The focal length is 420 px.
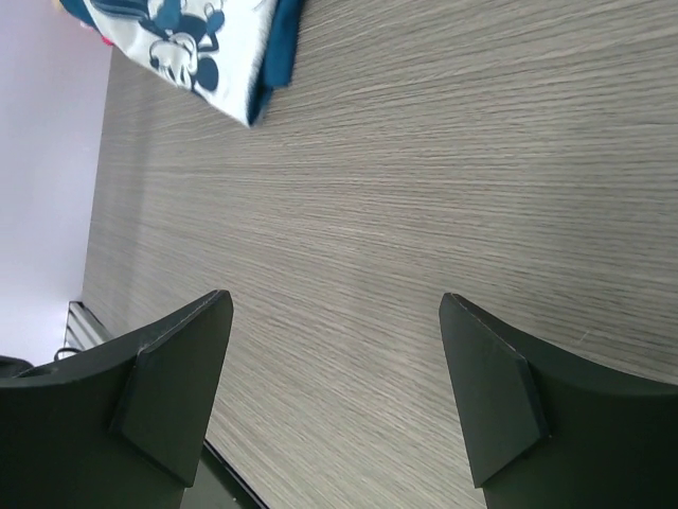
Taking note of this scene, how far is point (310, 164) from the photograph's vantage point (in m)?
0.28

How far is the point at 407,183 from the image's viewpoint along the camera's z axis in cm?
21.7

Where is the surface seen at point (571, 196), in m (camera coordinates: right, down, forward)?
(0.089, -0.022, 0.159)

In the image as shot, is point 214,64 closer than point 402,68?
No

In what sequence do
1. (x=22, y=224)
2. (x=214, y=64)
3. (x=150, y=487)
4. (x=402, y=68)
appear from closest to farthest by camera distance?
(x=150, y=487), (x=402, y=68), (x=214, y=64), (x=22, y=224)

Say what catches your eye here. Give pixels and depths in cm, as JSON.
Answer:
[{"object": "navy t-shirt", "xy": [200, 41], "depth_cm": 33.6}]

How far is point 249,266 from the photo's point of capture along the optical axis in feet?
1.05

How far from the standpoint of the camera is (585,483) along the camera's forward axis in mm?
67

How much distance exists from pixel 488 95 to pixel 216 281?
26.2 cm

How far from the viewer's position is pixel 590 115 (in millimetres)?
156

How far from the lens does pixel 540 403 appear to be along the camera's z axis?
77mm

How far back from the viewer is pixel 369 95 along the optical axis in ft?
0.79

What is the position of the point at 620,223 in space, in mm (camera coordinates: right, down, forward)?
(100, -11, 147)

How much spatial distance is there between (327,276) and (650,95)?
0.577ft

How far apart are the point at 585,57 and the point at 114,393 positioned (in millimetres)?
189

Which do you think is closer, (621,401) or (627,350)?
(621,401)

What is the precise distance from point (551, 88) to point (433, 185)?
0.06m

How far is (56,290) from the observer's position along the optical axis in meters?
0.72
